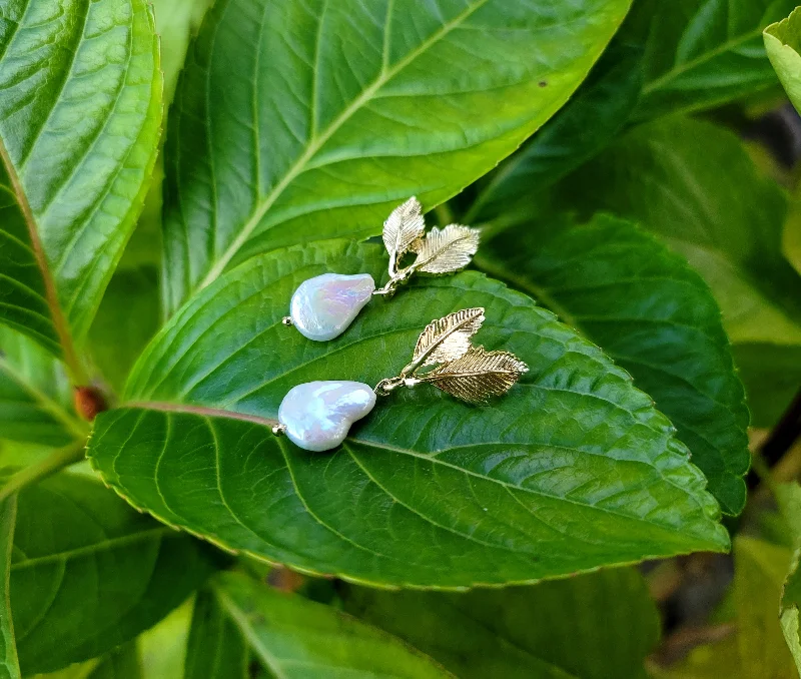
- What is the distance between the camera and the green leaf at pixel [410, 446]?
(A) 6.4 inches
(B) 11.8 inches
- (A)
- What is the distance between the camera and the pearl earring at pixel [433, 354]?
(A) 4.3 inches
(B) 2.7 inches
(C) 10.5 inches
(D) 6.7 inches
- (D)
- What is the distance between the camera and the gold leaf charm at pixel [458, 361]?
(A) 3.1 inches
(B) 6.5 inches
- (B)
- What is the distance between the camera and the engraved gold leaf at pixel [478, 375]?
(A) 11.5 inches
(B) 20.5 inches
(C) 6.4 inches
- (C)
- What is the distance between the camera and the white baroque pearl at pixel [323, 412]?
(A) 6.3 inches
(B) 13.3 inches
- (A)
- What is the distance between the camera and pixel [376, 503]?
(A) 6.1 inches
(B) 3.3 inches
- (A)
